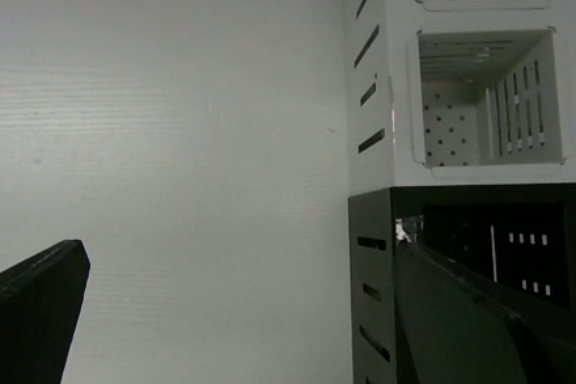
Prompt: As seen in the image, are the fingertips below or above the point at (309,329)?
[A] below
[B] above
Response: B

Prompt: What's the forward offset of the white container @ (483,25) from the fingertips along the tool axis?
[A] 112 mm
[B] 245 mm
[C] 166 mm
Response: C

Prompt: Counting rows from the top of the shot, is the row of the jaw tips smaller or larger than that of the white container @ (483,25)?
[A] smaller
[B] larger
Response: B

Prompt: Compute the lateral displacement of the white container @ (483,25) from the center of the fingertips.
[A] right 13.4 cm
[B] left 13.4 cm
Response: A

